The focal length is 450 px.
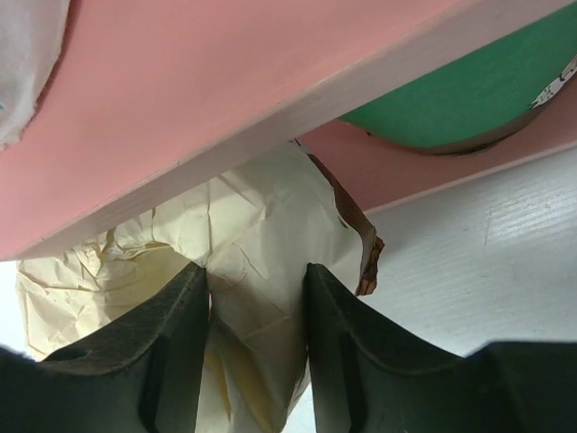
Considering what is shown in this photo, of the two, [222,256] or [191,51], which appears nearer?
[191,51]

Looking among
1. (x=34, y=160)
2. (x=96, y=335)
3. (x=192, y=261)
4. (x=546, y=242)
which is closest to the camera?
(x=96, y=335)

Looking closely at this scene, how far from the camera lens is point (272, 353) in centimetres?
12.6

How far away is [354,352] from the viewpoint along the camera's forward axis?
0.250ft

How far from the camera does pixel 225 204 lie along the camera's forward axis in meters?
0.127

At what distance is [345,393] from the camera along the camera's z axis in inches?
2.95

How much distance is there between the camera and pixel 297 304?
13.0 cm

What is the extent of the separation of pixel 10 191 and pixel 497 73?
0.146m

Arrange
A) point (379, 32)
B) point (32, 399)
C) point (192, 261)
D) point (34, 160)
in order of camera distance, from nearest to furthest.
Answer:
1. point (32, 399)
2. point (379, 32)
3. point (34, 160)
4. point (192, 261)

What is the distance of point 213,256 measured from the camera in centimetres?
12.9

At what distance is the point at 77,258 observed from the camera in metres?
0.139

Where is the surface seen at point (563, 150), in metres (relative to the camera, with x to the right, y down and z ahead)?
(0.129, -0.031, 0.215)

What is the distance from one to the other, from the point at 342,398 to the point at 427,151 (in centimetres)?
15.4

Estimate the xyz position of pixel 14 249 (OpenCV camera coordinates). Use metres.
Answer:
(-0.076, 0.009, 0.119)

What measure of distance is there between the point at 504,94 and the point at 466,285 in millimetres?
118

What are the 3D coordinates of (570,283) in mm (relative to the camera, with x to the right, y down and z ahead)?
(132, 31, 213)

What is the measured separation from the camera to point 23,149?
115mm

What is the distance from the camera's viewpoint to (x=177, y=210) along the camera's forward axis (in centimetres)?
13.2

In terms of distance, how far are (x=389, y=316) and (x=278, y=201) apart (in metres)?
0.156

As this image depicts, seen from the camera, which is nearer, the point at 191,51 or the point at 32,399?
the point at 32,399

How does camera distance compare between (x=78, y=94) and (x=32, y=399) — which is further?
(x=78, y=94)

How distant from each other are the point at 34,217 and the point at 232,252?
0.175 ft

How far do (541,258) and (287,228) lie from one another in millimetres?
151
